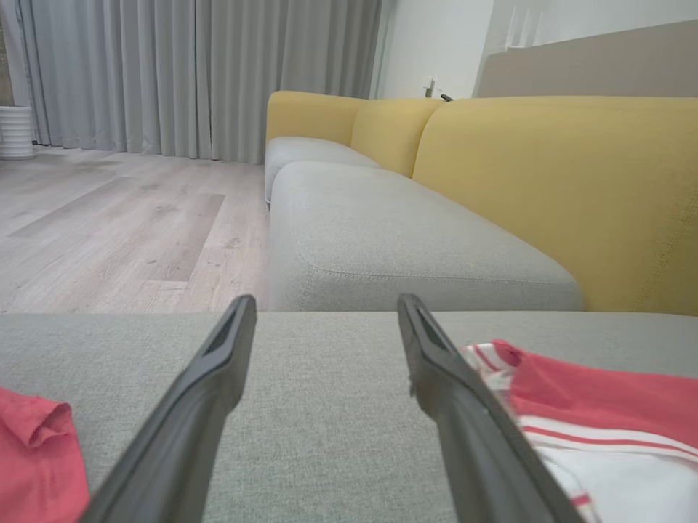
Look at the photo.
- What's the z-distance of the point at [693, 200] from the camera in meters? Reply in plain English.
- 0.58 m, roughly.
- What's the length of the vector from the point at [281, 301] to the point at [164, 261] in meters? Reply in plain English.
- About 0.82 m apart.
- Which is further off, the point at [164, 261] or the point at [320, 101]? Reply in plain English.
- The point at [320, 101] is the farther one.
